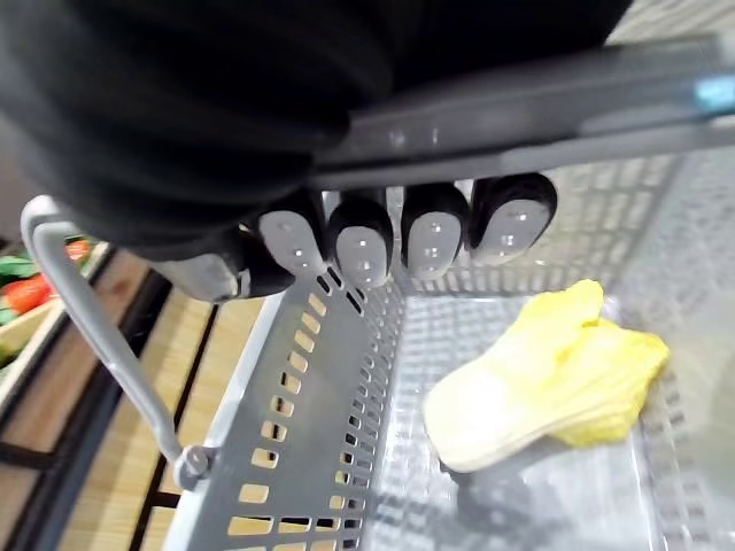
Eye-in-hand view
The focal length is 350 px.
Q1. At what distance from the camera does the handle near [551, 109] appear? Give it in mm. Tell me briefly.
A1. Around 55 millimetres.

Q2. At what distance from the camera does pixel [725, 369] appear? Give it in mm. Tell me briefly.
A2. Estimated at 167 millimetres.

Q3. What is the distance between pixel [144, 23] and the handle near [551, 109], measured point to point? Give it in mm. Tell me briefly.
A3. Around 57 millimetres.

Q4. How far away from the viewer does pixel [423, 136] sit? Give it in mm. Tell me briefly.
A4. 62 millimetres, roughly.

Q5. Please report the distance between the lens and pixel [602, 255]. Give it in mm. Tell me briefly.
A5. Looks like 286 millimetres.

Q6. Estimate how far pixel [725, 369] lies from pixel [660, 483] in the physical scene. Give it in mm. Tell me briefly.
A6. Straight line: 108 millimetres.

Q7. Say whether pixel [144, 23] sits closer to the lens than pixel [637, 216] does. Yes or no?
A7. Yes.

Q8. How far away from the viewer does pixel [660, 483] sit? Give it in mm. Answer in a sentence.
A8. I'd estimate 225 millimetres.

